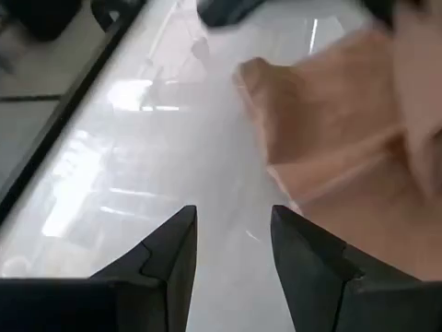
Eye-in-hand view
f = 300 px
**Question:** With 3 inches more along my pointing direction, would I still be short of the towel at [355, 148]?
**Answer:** Yes

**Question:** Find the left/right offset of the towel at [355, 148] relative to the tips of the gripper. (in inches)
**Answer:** Right 4.0 inches

